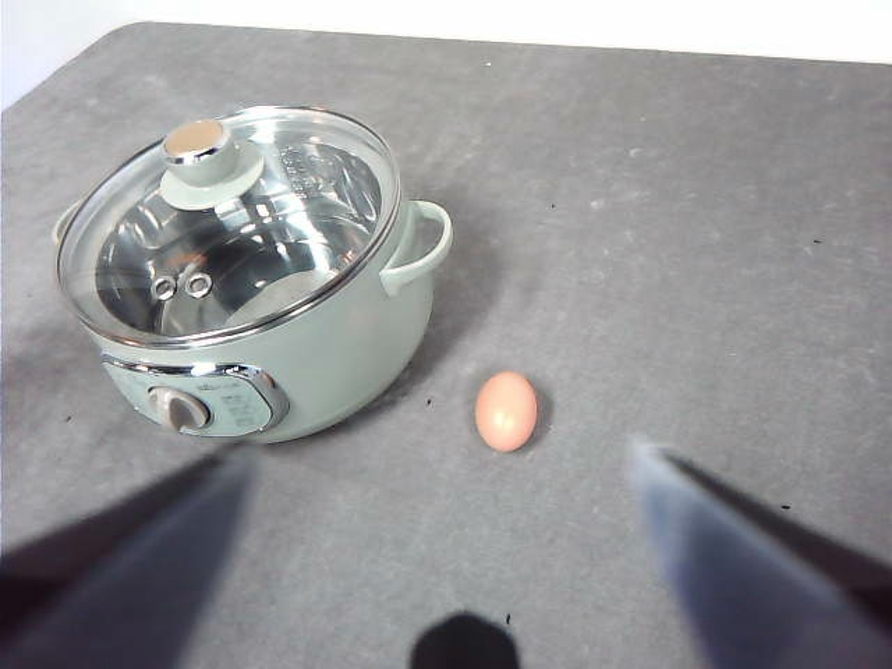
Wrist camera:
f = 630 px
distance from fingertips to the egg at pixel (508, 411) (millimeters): 290
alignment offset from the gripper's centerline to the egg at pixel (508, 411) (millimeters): 35 right and 129 down
